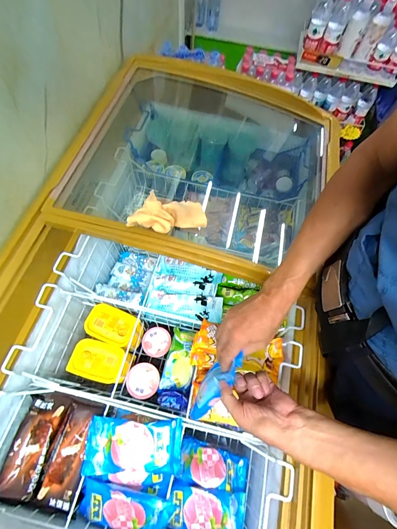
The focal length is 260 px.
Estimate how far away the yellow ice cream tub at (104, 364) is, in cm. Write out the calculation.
Edges: (72, 352), (128, 371)
Physical span ~ 14.6 cm
Apparent span = sqrt((128 - 72)**2 + (371 - 352)**2) = 59 px
Depth = focal length * physical span / apparent span = 260 * 14.6 / 59 = 64.3 cm
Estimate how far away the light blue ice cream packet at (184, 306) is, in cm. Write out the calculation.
Edges: (146, 303), (222, 311)
Physical span ~ 19.5 cm
Apparent span = sqrt((222 - 146)**2 + (311 - 303)**2) = 76 px
Depth = focal length * physical span / apparent span = 260 * 19.5 / 76 = 66.7 cm
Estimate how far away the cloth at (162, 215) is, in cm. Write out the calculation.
Edges: (134, 211), (206, 227)
Physical span ~ 15.0 cm
Apparent span = sqrt((206 - 134)**2 + (227 - 211)**2) = 74 px
Depth = focal length * physical span / apparent span = 260 * 15.0 / 74 = 52.7 cm
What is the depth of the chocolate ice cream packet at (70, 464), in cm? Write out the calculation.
Edges: (85, 404), (50, 508)
Physical span ~ 23.1 cm
Apparent span = sqrt((85 - 50)**2 + (508 - 404)**2) = 110 px
Depth = focal length * physical span / apparent span = 260 * 23.1 / 110 = 54.6 cm
